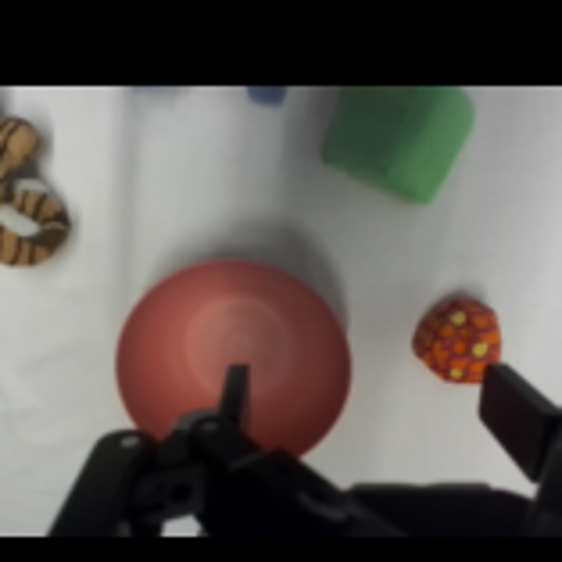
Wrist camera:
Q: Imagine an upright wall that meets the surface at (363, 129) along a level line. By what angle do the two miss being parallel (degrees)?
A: ~54 degrees
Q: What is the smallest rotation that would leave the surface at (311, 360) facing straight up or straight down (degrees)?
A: ~50 degrees
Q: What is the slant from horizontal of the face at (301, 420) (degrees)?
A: ~63 degrees
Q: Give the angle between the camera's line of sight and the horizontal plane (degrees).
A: ~79 degrees
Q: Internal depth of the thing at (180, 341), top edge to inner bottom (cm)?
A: ~5.4 cm
